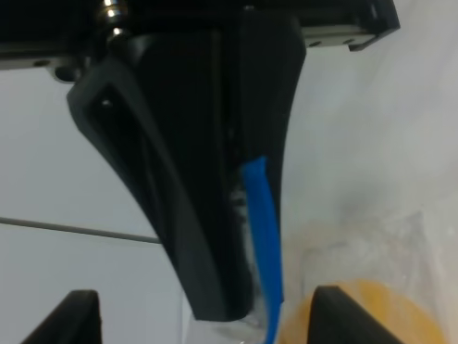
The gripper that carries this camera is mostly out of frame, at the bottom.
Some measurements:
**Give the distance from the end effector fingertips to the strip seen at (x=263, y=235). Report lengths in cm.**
2.5

